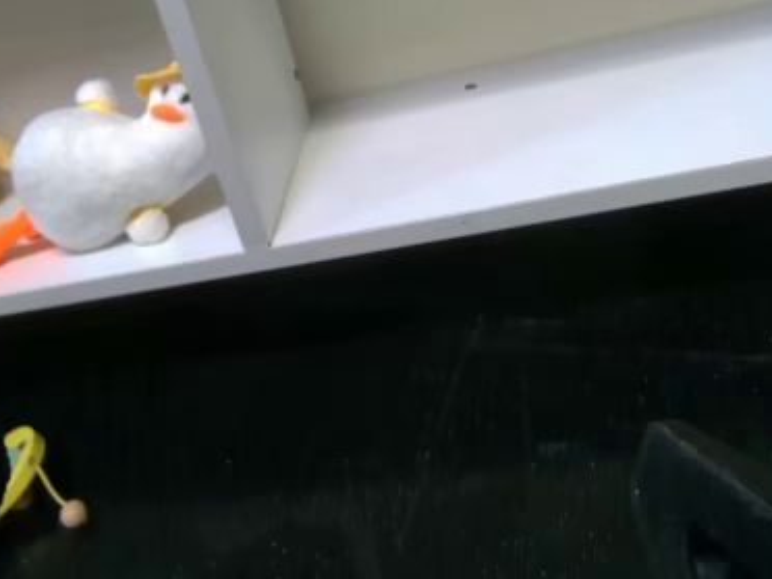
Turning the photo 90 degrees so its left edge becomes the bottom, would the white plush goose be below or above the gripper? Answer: below
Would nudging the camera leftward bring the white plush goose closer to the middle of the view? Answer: yes
